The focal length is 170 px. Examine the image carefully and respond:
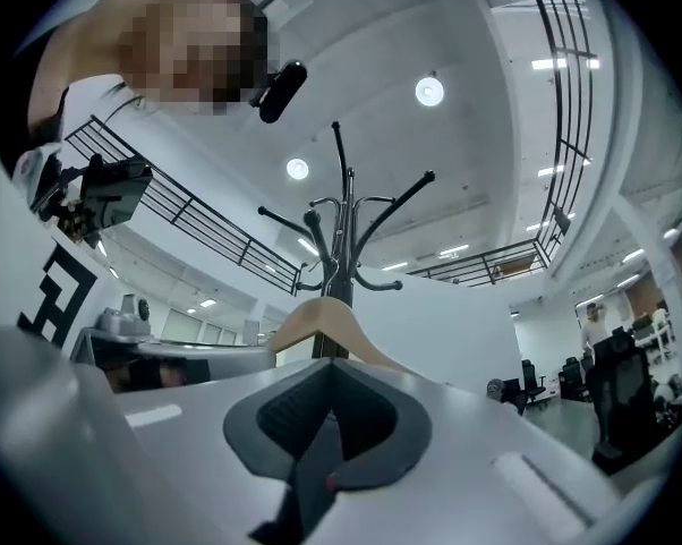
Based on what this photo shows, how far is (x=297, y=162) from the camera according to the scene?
321.0 cm

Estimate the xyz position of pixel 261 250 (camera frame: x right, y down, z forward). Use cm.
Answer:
(-188.0, -51.3, 380.1)

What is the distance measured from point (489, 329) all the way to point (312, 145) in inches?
195.91

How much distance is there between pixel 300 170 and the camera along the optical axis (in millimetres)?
3324

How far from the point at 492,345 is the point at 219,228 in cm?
478.7

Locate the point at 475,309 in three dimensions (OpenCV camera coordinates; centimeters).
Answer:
(172.8, 47.3, 184.2)

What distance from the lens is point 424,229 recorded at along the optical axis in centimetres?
548.2

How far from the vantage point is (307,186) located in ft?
15.032

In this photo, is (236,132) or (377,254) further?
(377,254)

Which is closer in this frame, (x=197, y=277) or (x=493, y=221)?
(x=197, y=277)

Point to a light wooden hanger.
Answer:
(326, 321)

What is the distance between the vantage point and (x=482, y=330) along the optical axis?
1677mm

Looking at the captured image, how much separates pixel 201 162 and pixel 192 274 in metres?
2.597

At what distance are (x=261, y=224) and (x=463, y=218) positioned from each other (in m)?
6.171

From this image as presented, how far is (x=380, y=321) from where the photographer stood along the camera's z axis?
234.9 centimetres

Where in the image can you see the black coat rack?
(341,231)

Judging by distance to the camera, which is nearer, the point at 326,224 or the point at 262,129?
the point at 262,129

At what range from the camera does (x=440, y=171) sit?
3.858 m

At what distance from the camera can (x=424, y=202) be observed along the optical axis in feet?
15.520
